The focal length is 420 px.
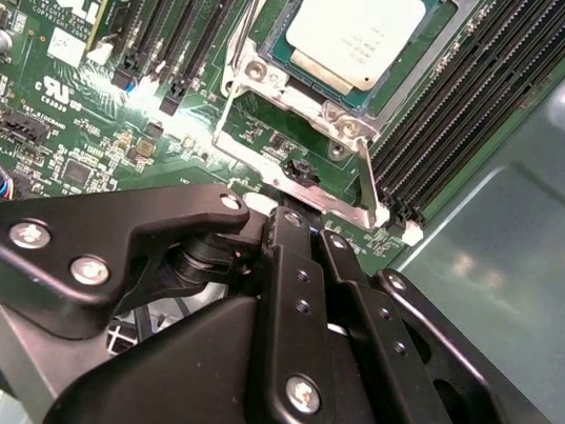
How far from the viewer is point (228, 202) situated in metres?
0.12

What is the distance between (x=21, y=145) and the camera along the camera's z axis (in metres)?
0.19

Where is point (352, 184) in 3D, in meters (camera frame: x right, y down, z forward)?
(0.034, -0.013, 0.204)

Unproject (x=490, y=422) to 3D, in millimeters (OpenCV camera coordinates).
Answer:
(44, 44, 89)

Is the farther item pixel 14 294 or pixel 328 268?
pixel 328 268

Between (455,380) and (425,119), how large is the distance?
12.0 centimetres

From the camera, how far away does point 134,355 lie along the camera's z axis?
0.06 metres

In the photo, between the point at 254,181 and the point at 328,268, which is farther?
the point at 254,181

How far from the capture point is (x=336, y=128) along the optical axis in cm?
18.4

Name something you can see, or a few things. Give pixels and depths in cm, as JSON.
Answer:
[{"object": "thin metal locking lever", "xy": [370, 177], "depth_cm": 18.8}, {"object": "cpu cover", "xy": [251, 72], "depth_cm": 17.0}]

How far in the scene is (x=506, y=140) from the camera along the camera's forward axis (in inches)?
7.70

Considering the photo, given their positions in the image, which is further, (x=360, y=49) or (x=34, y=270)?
(x=360, y=49)

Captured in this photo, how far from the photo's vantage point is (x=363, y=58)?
16.7cm

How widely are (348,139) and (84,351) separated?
147mm

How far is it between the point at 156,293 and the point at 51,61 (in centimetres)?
12.2

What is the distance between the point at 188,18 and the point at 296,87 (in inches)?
2.00

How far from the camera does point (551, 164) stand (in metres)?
0.17

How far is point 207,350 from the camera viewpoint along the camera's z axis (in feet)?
0.23
